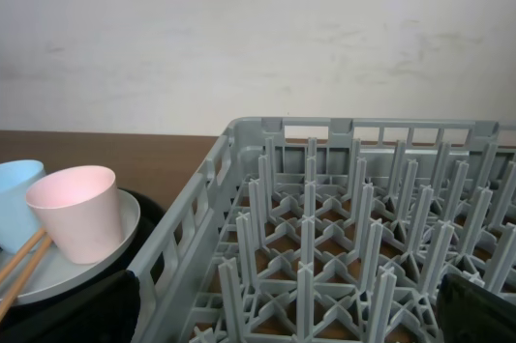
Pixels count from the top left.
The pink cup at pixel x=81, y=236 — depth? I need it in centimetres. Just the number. 30.2
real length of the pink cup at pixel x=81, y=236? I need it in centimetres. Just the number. 10.0
